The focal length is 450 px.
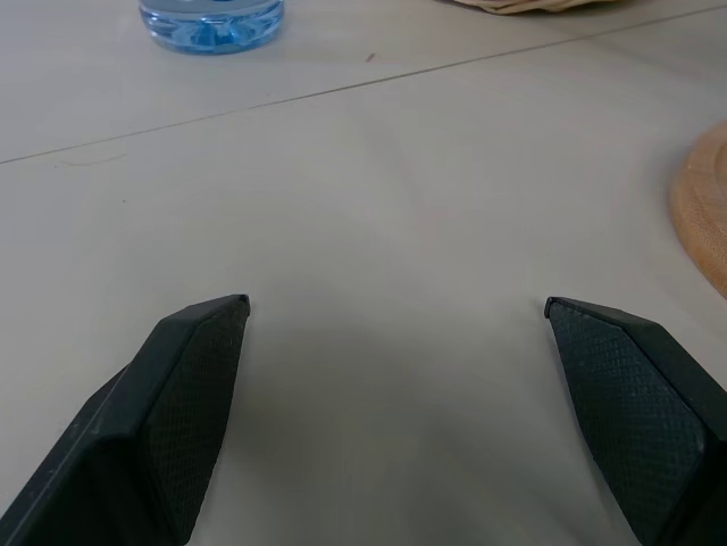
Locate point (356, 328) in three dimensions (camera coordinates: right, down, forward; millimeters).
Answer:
(-2, 13, 107)

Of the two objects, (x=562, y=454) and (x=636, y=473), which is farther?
(x=562, y=454)

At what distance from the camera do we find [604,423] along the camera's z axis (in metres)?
0.076

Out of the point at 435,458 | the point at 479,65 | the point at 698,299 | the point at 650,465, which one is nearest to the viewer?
the point at 650,465

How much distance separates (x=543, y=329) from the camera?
0.108 meters

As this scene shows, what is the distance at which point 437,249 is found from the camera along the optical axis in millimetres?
126

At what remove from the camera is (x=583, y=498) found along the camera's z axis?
8.3 centimetres

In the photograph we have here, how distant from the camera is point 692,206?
0.132m

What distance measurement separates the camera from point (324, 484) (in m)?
0.084

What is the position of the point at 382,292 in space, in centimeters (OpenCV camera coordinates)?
(0.5, 0.5, 11.5)

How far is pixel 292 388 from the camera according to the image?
9.6cm

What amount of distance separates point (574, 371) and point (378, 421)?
0.130 feet

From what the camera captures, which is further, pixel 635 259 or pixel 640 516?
pixel 635 259

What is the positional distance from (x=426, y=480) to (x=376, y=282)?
0.050 metres

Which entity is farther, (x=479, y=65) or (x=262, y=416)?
(x=479, y=65)

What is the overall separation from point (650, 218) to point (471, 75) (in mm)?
110

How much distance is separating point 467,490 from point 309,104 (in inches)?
6.22

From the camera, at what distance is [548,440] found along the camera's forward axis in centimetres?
9.1

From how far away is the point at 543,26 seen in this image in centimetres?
24.8

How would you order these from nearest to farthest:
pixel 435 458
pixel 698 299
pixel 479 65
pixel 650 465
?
pixel 650 465, pixel 435 458, pixel 698 299, pixel 479 65

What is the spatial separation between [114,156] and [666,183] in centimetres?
19.1

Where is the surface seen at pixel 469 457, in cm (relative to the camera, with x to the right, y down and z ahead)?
(2.1, 3.6, 8.8)
